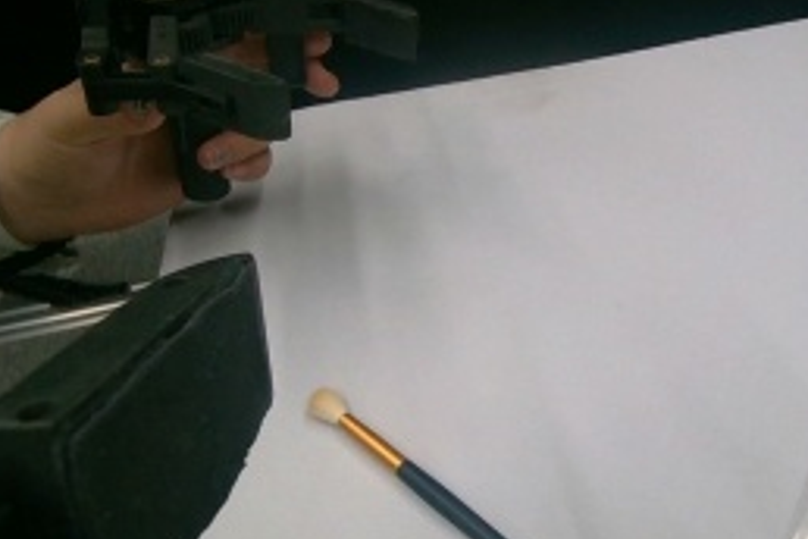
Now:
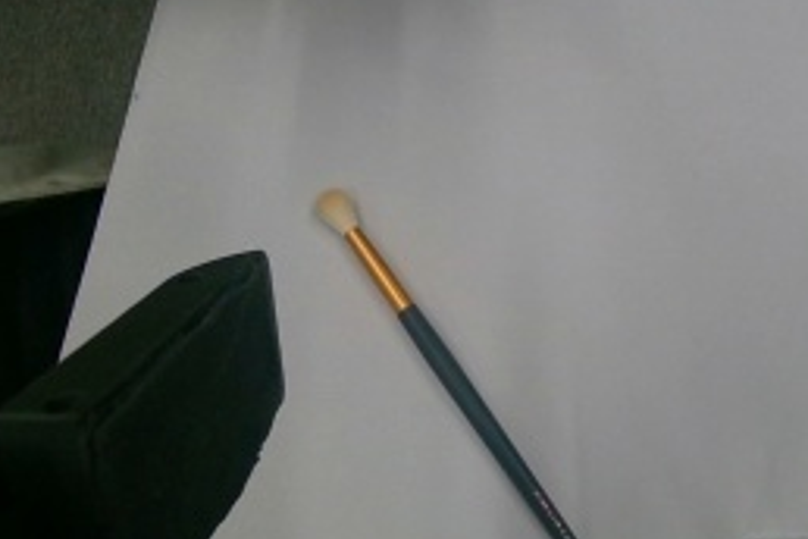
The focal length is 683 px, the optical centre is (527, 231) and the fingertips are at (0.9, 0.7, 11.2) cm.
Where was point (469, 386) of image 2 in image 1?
[468, 511]
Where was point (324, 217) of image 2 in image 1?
[316, 413]
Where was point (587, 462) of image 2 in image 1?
out of view
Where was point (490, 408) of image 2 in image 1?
[494, 530]
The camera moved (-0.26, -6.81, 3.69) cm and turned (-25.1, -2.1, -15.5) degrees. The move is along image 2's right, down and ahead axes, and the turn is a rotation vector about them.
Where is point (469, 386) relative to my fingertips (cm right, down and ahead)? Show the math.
Same point in image 1: (468, 511)
Lens distortion: small
Without the rotation = (468, 511) rotated by (25.1, 2.1, 15.5) degrees = (468, 180)
Shift in y = 180 − 386 = -206 px
Pixels from centre = 180 − 231 = -51 px
Depth = (focal length × move down − pixels from centre × move ahead) / shift = (683 × (-6.81) − (-51) × 3.69) / (-206) = (-4651.23 − (-188.19)) / (-206) = -4463.04 / (-206) = 21.7 cm
Right of the camera = (x − centre x) × depth / focal length = (469 − 527) × 21.7 / 683 = -1.8 cm
Down from the camera = (y − centre y) × depth / focal length = (386 − 231) × 21.7 / 683 = 4.9 cm
From the fingertips = (right, down, depth) − fingertips = (-1.8, 4.9, 21.7) − (0.9, 0.7, 11.2) = (-2.7, 4.2, 10.5) cm
If I closed now, would that point be between the fingertips? no
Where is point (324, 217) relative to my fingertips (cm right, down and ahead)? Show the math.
Same point in image 1: (316, 413)
Lens distortion: small
Without the rotation = (316, 413) rotated by (25.1, 2.1, 15.5) degrees = (344, 52)
Shift in y = 52 − 217 = -165 px
Pixels from centre = 52 − 231 = -179 px
Depth = (focal length × move down − pixels from centre × move ahead) / shift = (683 × (-6.81) − (-179) × 3.69) / (-165) = (-4651.23 − (-660.51)) / (-165) = -3990.72 / (-165) = 24.2 cm
Right of the camera = (x − centre x) × depth / focal length = (324 − 527) × 24.2 / 683 = -7.2 cm
Down from the camera = (y − centre y) × depth / focal length = (217 − 231) × 24.2 / 683 = -0.5 cm
From the fingertips = (right, down, depth) − fingertips = (-7.2, -0.5, 24.2) − (0.9, 0.7, 11.2) = (-8.1, -1.2, 13.0) cm
If I closed now, would that point be between the fingertips? no
